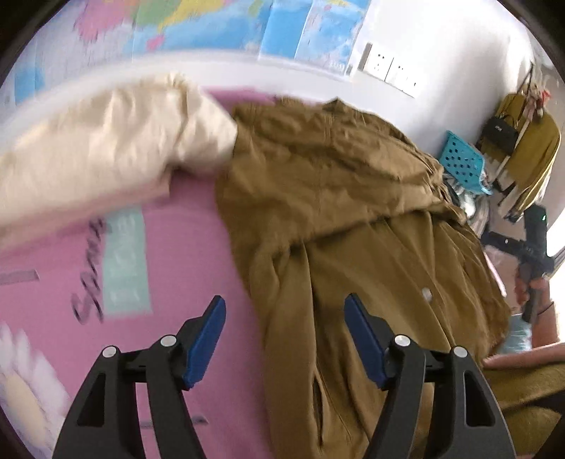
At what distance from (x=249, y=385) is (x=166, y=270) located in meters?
0.12

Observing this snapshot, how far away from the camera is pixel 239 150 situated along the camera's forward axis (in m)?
0.23

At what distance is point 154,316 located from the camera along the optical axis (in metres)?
0.15

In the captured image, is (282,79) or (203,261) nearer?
(203,261)

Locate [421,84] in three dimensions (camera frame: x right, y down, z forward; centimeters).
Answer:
(43.0, -49.4, 44.1)

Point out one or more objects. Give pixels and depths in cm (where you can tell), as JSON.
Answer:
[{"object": "large brown jacket", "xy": [353, 219], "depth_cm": 22.5}, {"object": "pink bed sheet", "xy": [169, 268], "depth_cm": 18.0}, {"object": "cream garment", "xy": [105, 148]}]

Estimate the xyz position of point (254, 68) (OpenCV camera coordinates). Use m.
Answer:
(-0.059, -0.348, 0.328)

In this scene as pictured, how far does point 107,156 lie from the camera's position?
139mm

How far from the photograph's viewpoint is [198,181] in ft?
0.83

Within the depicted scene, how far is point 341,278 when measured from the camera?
0.18 metres

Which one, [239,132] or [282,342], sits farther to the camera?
[239,132]

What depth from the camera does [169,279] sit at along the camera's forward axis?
0.568 feet

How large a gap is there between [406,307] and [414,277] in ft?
0.14

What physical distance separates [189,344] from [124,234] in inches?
7.07

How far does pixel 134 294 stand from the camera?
154mm

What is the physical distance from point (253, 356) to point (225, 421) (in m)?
0.06

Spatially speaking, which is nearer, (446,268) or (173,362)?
(173,362)

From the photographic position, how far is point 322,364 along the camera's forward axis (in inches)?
5.59
